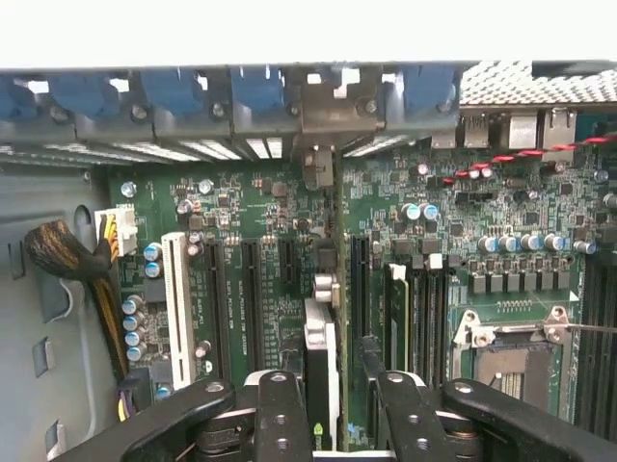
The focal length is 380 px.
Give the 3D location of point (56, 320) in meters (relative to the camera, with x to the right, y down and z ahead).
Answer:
(-0.112, 0.038, 0.168)

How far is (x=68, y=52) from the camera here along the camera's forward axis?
0.060 metres

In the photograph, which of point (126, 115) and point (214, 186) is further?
point (214, 186)

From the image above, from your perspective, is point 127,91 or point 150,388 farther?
point 150,388

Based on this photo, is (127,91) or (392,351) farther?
(392,351)

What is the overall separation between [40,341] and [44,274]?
28mm

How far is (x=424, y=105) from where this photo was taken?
99 mm

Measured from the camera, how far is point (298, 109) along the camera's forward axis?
102 mm

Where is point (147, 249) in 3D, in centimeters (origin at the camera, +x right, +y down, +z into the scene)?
(-8.7, 0.8, 20.5)

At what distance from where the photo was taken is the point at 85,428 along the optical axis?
0.613 ft

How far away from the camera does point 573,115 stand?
0.188m

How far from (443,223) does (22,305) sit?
0.208 meters

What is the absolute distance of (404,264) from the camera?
216 millimetres

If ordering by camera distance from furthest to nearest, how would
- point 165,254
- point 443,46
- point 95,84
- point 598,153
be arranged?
point 598,153 > point 165,254 > point 95,84 > point 443,46

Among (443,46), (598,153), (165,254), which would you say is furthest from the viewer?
(598,153)

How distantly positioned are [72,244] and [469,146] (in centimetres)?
19.3

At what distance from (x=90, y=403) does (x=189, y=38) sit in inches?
7.86

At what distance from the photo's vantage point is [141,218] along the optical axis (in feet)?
0.689

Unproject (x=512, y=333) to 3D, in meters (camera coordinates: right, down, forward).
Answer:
(0.125, 0.060, 0.231)

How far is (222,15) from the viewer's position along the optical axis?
0.198 ft

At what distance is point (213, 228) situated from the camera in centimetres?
21.3

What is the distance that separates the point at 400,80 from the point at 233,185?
12.9cm

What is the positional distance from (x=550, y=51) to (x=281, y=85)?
0.184 ft
